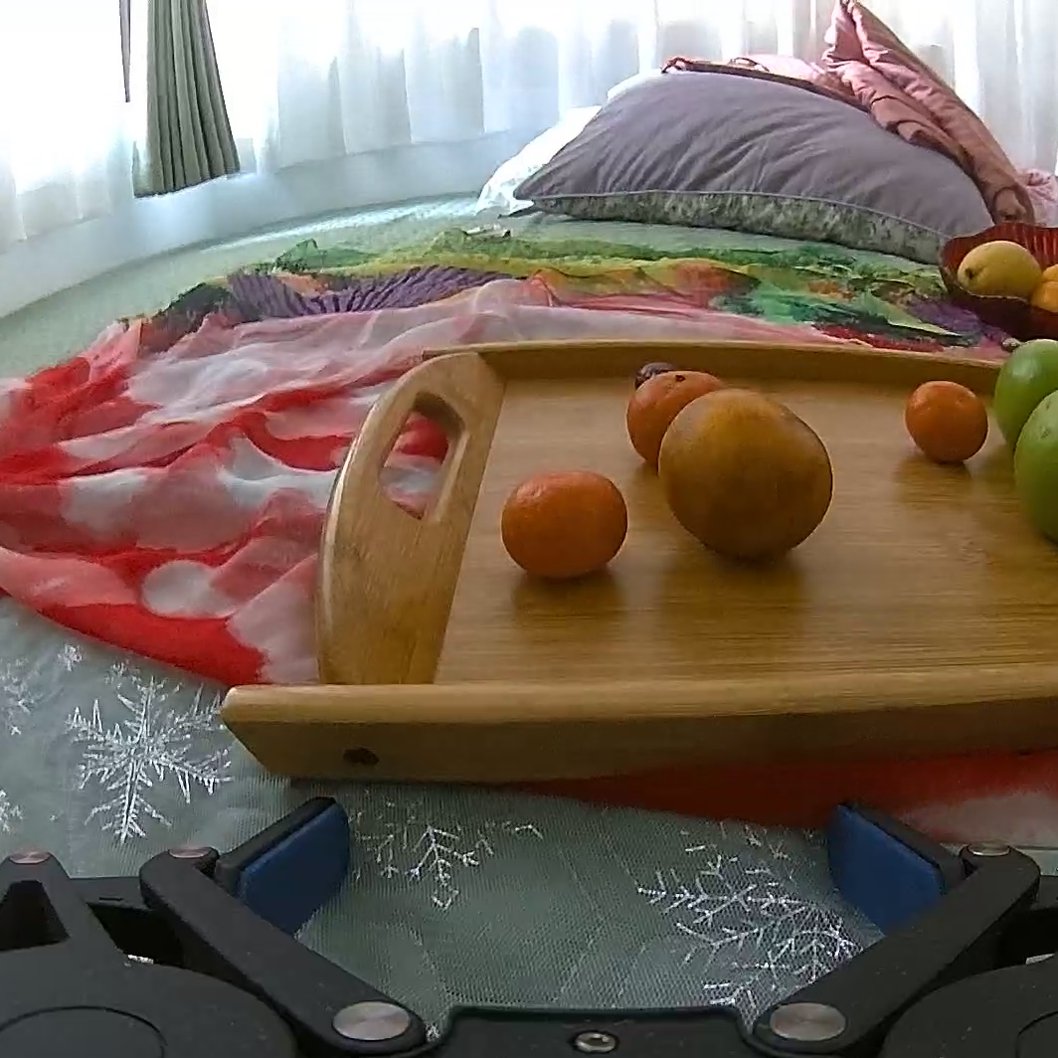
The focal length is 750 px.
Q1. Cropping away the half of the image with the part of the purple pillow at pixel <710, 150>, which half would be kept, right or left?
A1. left

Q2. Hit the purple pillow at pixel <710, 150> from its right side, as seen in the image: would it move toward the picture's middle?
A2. yes

